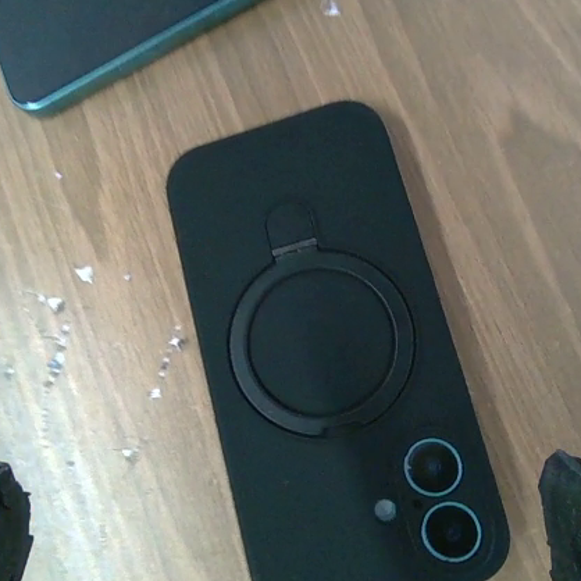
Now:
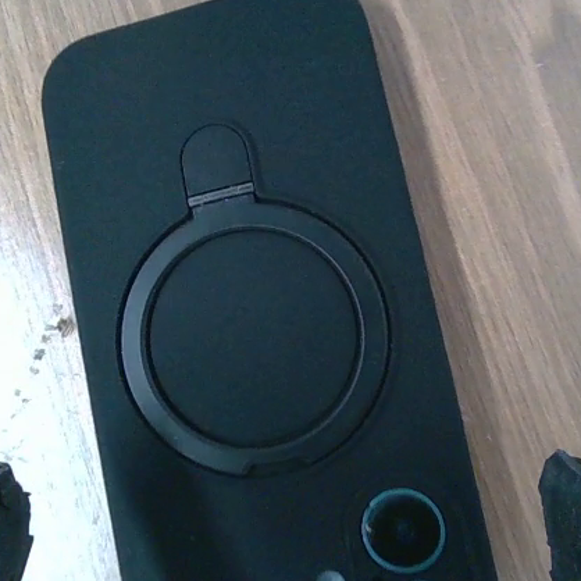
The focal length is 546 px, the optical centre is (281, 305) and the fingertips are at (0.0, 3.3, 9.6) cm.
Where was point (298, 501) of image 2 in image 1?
[358, 451]
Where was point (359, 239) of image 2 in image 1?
[390, 272]
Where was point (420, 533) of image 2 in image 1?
[445, 468]
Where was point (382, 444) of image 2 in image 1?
[414, 408]
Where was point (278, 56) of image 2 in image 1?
[327, 154]
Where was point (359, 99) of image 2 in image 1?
[383, 179]
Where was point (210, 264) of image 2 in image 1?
[289, 294]
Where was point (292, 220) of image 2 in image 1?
[344, 261]
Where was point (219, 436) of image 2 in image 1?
[300, 409]
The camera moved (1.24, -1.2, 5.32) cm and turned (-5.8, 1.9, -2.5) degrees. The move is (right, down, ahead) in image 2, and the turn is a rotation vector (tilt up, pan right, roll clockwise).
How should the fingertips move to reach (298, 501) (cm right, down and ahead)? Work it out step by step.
Match in image 1: (358, 451)
Lens distortion: small
Without the rotation = (358, 451) rotated by (5.8, -1.9, 2.5) degrees = (333, 395)
Disparity in y = 395 - 501 = -106 px
Pixels from centre = 395 - 305 = 90 px
Depth = (focal length * move down - pixels from centre * move ahead) / disparity = (546 * (-1.2) - 90 * 5.32) / (-106) = (-655.2 - 478.8) / (-106) = -1134 / (-106) = 10.7 cm
Right of the camera = (x - centre x) * depth / focal length = (298 - 281) * 10.7 / 546 = 0.3 cm
Down from the camera = (y - centre y) * depth / focal length = (501 - 305) * 10.7 / 546 = 3.8 cm
Offset = (right, down, depth) - fingertips = (0.3, 3.8, 10.7) - (0.0, 3.3, 9.6) = (0.3, 0.5, 1.1) cm
Between the fingers? maybe
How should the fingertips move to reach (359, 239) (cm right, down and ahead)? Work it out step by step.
Match in image 1: (390, 272)
Lens distortion: small
Without the rotation = (390, 272) rotated by (5.8, -1.9, 2.5) degrees = (375, 221)
Disparity in y = 221 - 239 = -18 px
Pixels from centre = 221 - 305 = -84 px
Depth = (focal length * move down - pixels from centre * move ahead) / disparity = (546 * (-1.2) - (-84) * 5.32) / (-18) = (-655.2 - (-446.88)) / (-18) = -208.32 / (-18) = 11.6 cm
Right of the camera = (x - centre x) * depth / focal length = (359 - 281) * 11.6 / 546 = 1.7 cm
Down from the camera = (y - centre y) * depth / focal length = (239 - 305) * 11.6 / 546 = -1.4 cm
Offset = (right, down, depth) - fingertips = (1.7, -1.4, 11.6) - (0.0, 3.3, 9.6) = (1.7, -4.7, 2.0) cm
Between the fingers? no
